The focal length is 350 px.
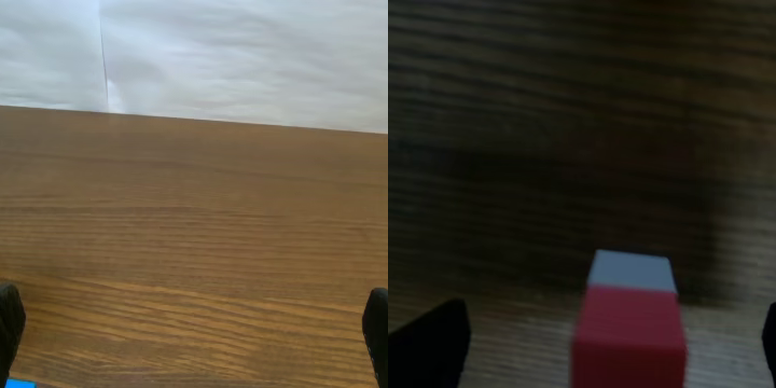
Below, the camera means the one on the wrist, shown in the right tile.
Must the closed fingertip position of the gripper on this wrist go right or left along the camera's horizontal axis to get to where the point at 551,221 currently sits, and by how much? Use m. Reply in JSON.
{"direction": "left", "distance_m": 0.019}

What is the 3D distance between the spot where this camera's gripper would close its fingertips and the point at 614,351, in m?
0.03

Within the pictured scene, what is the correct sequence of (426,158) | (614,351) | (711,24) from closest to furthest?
(614,351) → (711,24) → (426,158)

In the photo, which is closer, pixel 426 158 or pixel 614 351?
pixel 614 351

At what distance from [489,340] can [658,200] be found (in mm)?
85

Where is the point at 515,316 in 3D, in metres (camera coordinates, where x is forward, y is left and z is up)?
(0.136, 0.025, -0.047)

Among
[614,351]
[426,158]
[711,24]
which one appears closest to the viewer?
[614,351]

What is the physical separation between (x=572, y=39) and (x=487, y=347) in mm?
119

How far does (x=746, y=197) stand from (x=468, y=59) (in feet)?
0.35

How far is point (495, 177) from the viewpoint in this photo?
0.13m

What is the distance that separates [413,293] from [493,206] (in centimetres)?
4.9

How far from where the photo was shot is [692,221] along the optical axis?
12.0 centimetres

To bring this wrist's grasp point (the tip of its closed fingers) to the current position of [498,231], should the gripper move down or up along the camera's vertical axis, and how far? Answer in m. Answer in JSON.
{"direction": "up", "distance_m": 0.022}

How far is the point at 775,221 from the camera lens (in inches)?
4.56

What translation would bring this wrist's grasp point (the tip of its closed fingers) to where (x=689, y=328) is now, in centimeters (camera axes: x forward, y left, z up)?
(3.1, -3.1, -1.4)

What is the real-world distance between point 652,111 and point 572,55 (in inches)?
1.28

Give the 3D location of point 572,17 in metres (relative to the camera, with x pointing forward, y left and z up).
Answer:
(0.115, 0.003, 0.058)

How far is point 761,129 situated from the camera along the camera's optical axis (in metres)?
0.11

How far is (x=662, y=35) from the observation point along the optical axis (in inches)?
4.39

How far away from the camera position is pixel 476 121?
0.12 meters

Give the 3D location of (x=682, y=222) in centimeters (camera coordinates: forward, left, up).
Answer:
(12.1, -3.6, -1.0)

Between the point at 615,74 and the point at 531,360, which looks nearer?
the point at 615,74

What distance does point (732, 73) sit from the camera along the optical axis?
0.11 meters

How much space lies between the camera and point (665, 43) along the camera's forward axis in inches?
4.40

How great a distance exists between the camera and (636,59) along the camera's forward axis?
0.11 metres
